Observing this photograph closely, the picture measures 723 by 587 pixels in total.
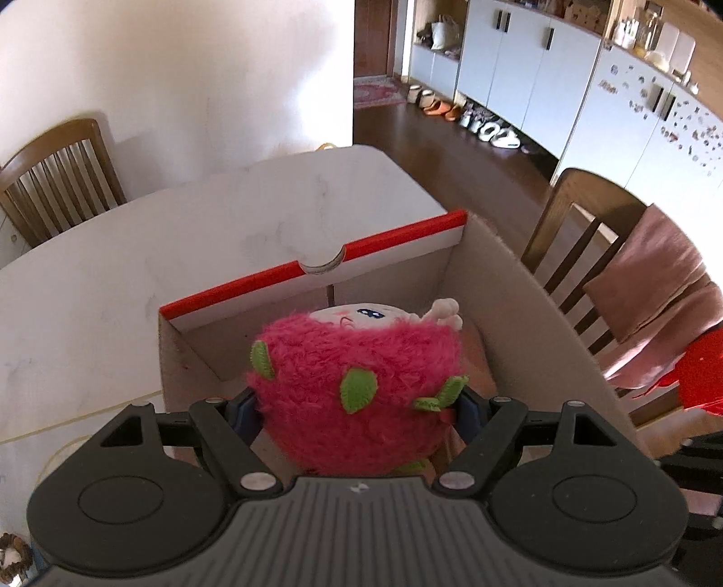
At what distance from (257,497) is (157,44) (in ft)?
3.996

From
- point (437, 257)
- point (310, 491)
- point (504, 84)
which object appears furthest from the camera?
point (504, 84)

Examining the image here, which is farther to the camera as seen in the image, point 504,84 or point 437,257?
point 504,84

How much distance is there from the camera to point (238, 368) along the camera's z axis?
0.262 meters

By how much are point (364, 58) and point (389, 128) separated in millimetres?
1155

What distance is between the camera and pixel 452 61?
2139 mm

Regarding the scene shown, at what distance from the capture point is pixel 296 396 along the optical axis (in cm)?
12.7

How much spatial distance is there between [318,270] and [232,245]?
0.208 meters

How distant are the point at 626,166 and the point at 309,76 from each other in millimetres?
1649

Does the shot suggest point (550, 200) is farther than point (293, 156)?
Yes

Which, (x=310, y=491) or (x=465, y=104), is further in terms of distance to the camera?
(x=465, y=104)

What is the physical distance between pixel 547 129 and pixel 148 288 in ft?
7.409

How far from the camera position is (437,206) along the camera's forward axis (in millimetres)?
425

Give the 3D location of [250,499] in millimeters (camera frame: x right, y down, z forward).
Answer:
(-23, 42, 60)

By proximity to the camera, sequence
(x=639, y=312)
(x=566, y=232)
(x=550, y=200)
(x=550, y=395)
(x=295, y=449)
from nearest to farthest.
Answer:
(x=295, y=449) < (x=550, y=395) < (x=639, y=312) < (x=550, y=200) < (x=566, y=232)

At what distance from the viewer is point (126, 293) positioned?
336 millimetres

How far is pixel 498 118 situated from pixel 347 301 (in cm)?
254.5

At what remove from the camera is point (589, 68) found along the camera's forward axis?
1190mm

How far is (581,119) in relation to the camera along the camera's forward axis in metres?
1.436

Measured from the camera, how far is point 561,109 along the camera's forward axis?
152.9 cm

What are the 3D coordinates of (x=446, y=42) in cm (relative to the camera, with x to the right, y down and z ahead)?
(74.4, -219.8, 219.0)

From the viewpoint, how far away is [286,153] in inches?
49.73

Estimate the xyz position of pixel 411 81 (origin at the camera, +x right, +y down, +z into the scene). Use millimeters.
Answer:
(501, -2068, 2680)
